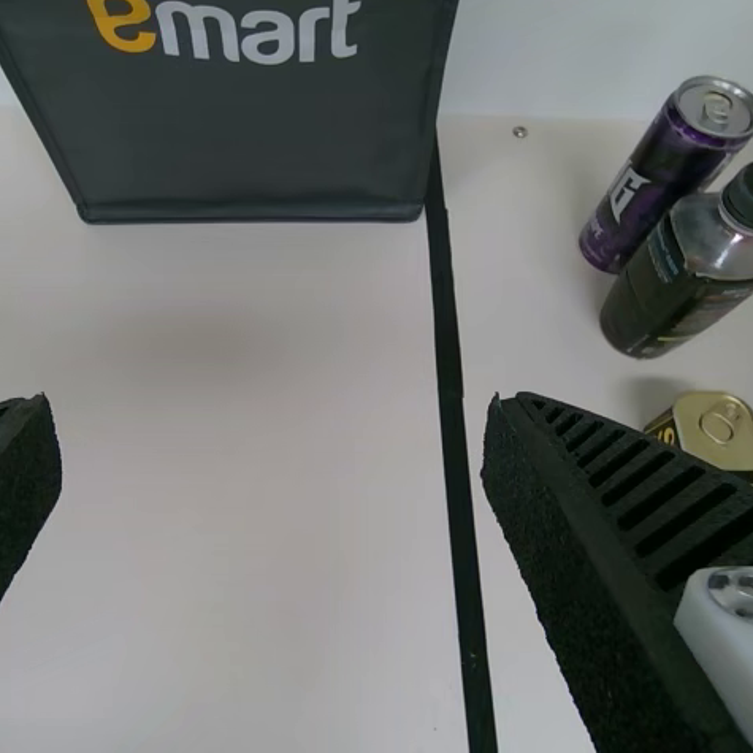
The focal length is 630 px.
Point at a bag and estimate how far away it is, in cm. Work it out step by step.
Position in the image: (244, 143)
Edges: (24, 107), (436, 107)
Apparent size = 436 - 24 = 412 px
True size ≈ 27.8 cm
Distance = focal length × true size / apparent size = 630 × 27.8 / 412 = 42.5 cm
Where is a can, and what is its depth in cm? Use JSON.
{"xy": [657, 179], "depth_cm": 42.6}
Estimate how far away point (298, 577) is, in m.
0.413
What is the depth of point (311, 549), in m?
0.421
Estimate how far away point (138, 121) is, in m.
0.419
